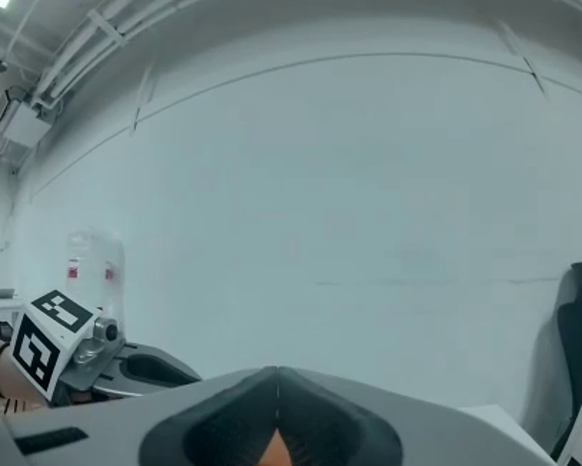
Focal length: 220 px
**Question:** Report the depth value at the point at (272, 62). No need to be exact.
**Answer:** Roughly 101 centimetres.

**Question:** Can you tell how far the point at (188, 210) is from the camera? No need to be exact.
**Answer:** Roughly 94 centimetres.

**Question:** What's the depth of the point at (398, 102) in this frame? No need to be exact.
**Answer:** Roughly 81 centimetres.

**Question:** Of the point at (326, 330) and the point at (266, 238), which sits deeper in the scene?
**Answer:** The point at (266, 238).

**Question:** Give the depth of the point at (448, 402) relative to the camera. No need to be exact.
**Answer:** Roughly 54 centimetres.

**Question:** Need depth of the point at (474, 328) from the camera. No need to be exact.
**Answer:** Roughly 58 centimetres.

